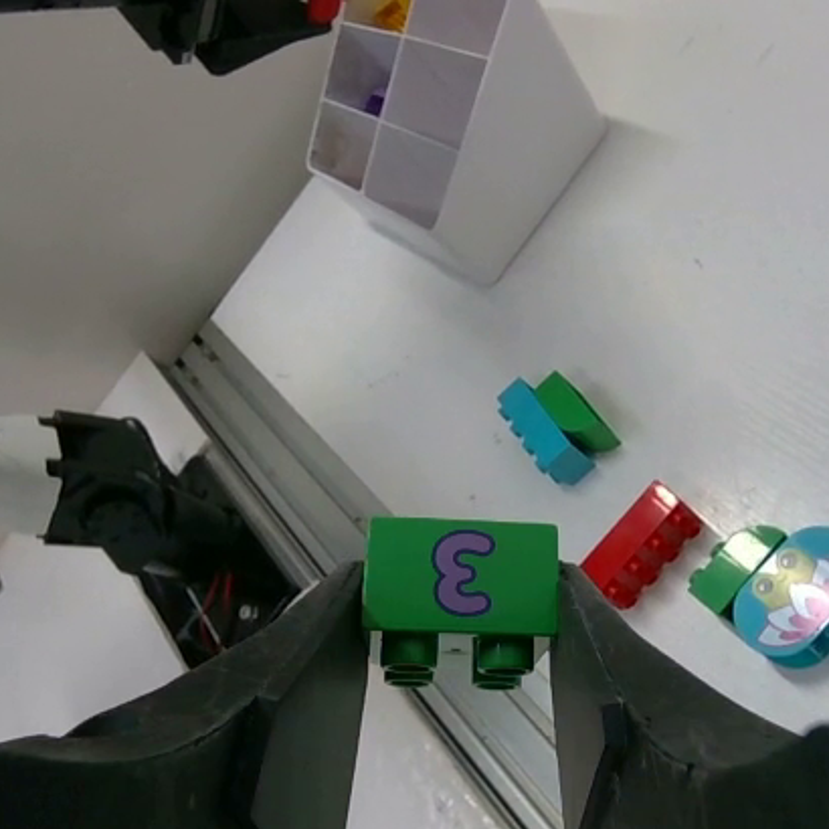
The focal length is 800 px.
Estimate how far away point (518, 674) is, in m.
0.131
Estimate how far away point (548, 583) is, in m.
0.128
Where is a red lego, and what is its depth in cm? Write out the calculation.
Position in the image: (627, 561)
Edges: (617, 524), (662, 565)
Size in the image = √((662 - 617)² + (565 - 524)²) = 61 px
Real size ≈ 3.2 cm
Distance from the camera = focal length × real size / size in the image = 800 × 3.2 / 61 = 42.0 cm
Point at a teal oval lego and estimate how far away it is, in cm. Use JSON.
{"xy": [811, 591], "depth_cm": 33.3}
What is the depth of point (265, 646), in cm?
10.0
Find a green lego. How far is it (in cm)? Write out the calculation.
Position in the image: (737, 557)
Edges: (705, 603), (760, 526)
Size in the image = √((760 - 705)² + (603 - 526)²) = 95 px
Real size ≈ 4.3 cm
Distance from the camera = focal length × real size / size in the image = 800 × 4.3 / 95 = 36.2 cm
